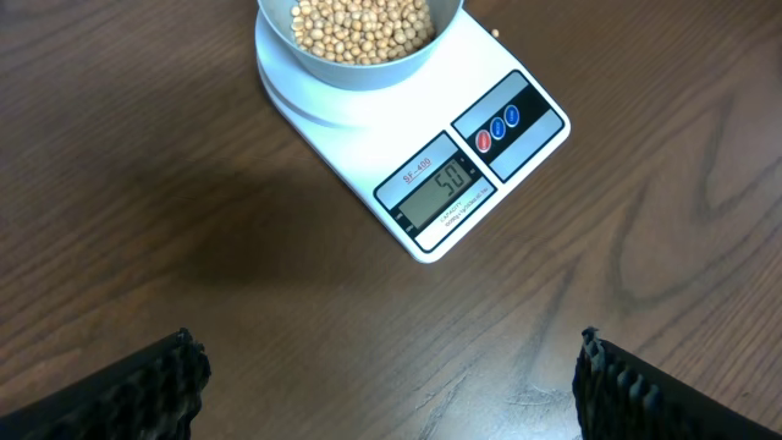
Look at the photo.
- Which way is the bowl located at 365,75, left or right of the gripper jaws?
[1] left [2] right
- 1
- Would a 90 millimetres advance of the TCP along its approach vector fall short of the bowl located at 365,75?
[1] No [2] Yes
- 2
- Gripper frame: the bowl located at 365,75's up/down offset from the tool axis?
[1] 47 millimetres down [2] 47 millimetres up
- 2
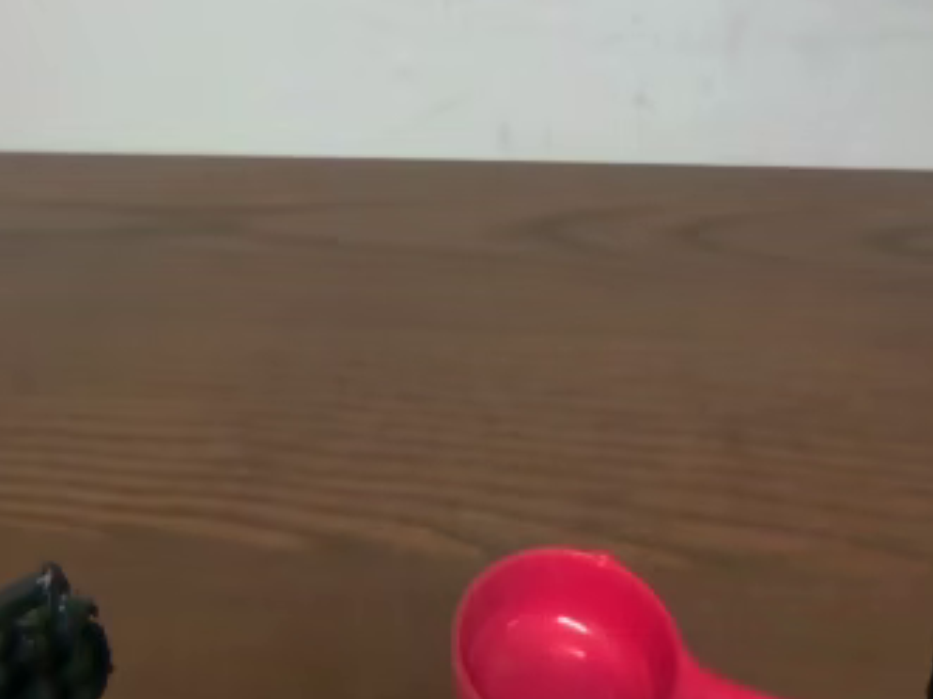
- Which way is the red scoop located at 567,663, left or right of the gripper jaws?
[1] left [2] right
- 2
- Would a 270 millimetres advance of the TCP along its approach vector fall short of the red scoop located at 567,663?
[1] Yes [2] No
- 2
- Gripper frame: the red scoop located at 567,663's up/down offset from the tool axis?
[1] 142 millimetres down [2] 142 millimetres up
- 1
